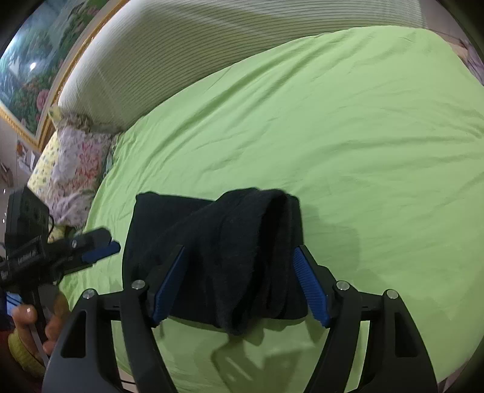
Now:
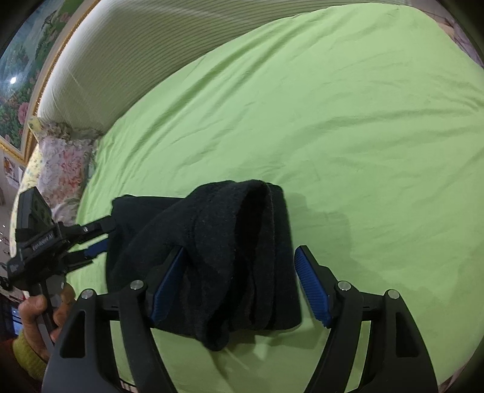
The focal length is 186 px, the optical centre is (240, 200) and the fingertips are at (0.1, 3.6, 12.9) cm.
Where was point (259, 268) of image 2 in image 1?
[277, 265]
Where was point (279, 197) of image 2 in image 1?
[296, 206]
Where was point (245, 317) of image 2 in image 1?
[262, 306]
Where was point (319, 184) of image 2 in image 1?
[330, 198]
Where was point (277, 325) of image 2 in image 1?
[287, 315]
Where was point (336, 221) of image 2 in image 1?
[342, 230]
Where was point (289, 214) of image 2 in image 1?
[302, 222]
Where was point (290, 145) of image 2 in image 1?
[308, 162]
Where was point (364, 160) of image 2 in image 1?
[371, 180]
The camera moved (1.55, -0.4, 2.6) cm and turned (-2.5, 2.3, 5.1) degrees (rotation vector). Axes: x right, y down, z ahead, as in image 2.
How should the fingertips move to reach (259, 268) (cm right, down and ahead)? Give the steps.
Same point in image 1: (277, 265)
Lens distortion: small
Corrected for the turn = (277, 265) rotated by (2.5, -2.3, -5.1) degrees = (274, 252)
Disparity in y = 252 − 268 = -16 px
Pixels from centre = 252 − 200 = 52 px
Depth = (focal length × move down − pixels from centre × move ahead) ÷ disparity = (186 × (-0.4) − 52 × 2.6) ÷ (-16) = (-74.4 − 135.2) ÷ (-16) = -209.6 ÷ (-16) = 13.1 cm
Right of the camera ≈ 1.4 cm
Down from the camera ≈ 5.0 cm
From the fingertips = (right, down, depth) − fingertips = (1.4, 5.0, 13.1) − (0.1, 3.6, 12.9) = (1.3, 1.4, 0.2) cm
Between the fingers? maybe
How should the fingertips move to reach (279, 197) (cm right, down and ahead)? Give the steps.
Same point in image 1: (296, 206)
Lens distortion: small
Corrected for the turn = (296, 206) rotated by (2.5, -2.3, -5.1) degrees = (288, 193)
Disparity in x = 288 − 279 = 9 px, too small to triangulate
Depth ≈ 16.9 cm
Right of the camera = (x − centre x) × depth ÷ focal length = (279 − 240) × 16.9 ÷ 186 = 3.5 cm
Down from the camera = (y − centre y) × depth ÷ focal length = (197 − 200) × 16.9 ÷ 186 = -0.3 cm
From the fingertips = (right, down, depth) − fingertips = (3.5, -0.3, 16.9) − (0.1, 3.6, 12.9) = (3.4, -3.9, 4.0) cm
Between the fingers? no
